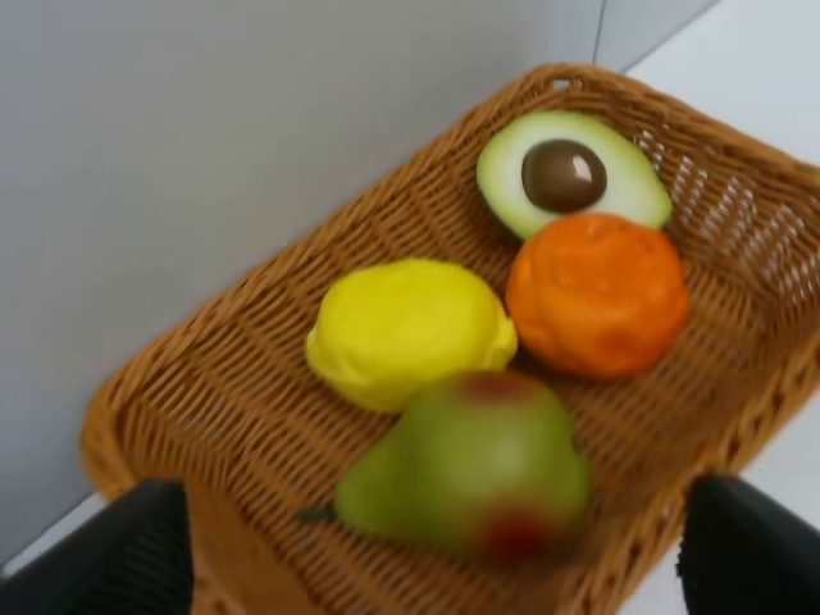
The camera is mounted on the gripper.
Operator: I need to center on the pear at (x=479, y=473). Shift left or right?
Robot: right
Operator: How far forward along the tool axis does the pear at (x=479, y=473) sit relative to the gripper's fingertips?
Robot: 9.8cm
